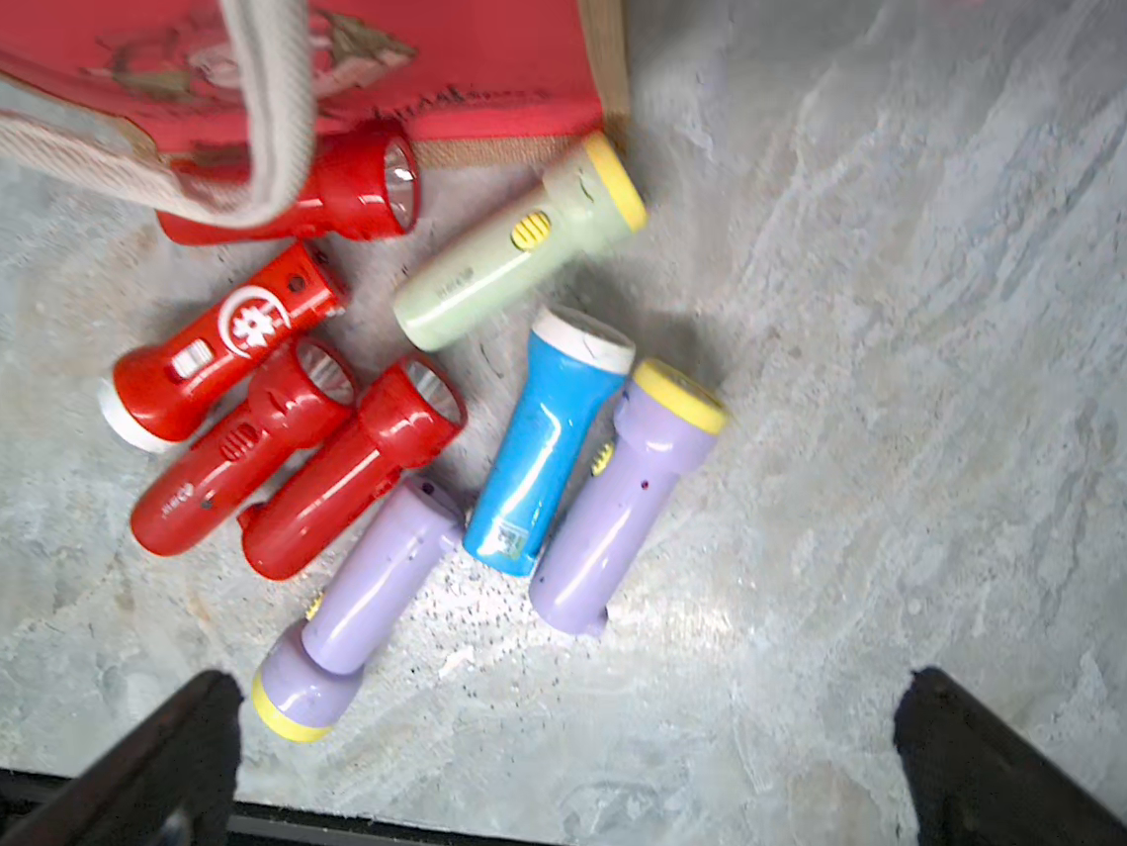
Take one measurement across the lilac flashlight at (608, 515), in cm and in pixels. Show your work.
Physical size ≈ 12.3 cm
Opposite edges: (546, 620), (690, 379)
Apparent size = √((690 − 546)² + (620 − 379)²) = 281 px
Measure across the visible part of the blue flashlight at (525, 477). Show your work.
Physical size ≈ 11.7 cm
Opposite edges: (488, 564), (593, 320)
Apparent size = √((593 − 488)² + (564 − 320)²) = 266 px
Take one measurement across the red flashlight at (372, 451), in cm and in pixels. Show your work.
Physical size ≈ 12.4 cm
Opposite edges: (254, 567), (445, 380)
Apparent size = √((445 − 254)² + (567 − 380)²) = 267 px
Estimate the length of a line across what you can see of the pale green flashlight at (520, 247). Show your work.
Physical size ≈ 11.9 cm
Opposite edges: (403, 328), (627, 174)
Apparent size = √((627 − 403)² + (328 − 174)²) = 272 px
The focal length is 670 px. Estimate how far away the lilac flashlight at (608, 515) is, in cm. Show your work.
Distance from the camera = focal length × physical size ÷ apparent size = 670 × 12.3 ÷ 281 = 29.3 cm
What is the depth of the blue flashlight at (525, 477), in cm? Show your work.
Distance from the camera = focal length × physical size ÷ apparent size = 670 × 11.7 ÷ 266 = 29.5 cm
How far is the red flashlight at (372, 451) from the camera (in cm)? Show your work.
Distance from the camera = focal length × physical size ÷ apparent size = 670 × 12.4 ÷ 267 = 31.1 cm
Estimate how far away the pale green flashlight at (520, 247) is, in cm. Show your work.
Distance from the camera = focal length × physical size ÷ apparent size = 670 × 11.9 ÷ 272 = 29.3 cm
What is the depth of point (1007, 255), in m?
0.308
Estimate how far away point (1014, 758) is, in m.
0.075
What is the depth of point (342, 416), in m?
0.319
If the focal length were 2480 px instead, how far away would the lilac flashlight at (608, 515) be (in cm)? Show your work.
Distance from the camera = focal length × physical size ÷ apparent size = 2480 × 12.3 ÷ 281 = 108.6 cm
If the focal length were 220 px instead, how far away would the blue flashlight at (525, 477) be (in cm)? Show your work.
Distance from the camera = focal length × physical size ÷ apparent size = 220 × 11.7 ÷ 266 = 9.7 cm
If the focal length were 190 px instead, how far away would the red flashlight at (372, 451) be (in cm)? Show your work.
Distance from the camera = focal length × physical size ÷ apparent size = 190 × 12.4 ÷ 267 = 8.8 cm
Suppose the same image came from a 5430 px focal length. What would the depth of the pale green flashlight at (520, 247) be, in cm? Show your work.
Distance from the camera = focal length × physical size ÷ apparent size = 5430 × 11.9 ÷ 272 = 237.6 cm
